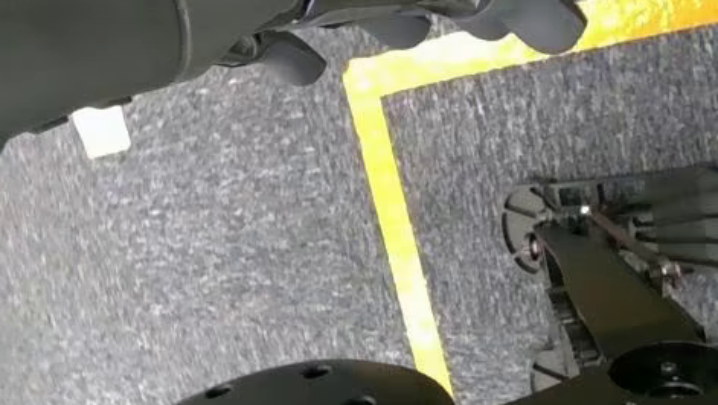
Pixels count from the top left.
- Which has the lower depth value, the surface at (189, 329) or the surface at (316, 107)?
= surface at (316, 107)
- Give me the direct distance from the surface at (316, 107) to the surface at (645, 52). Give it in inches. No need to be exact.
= 12
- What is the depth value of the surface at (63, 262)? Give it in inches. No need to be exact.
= 40
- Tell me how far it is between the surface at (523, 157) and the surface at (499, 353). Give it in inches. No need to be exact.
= 8
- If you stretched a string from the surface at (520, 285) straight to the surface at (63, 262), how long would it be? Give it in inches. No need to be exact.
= 28
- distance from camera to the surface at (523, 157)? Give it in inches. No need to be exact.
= 22
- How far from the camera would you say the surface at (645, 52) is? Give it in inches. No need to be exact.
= 19
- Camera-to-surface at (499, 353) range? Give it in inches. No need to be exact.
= 25
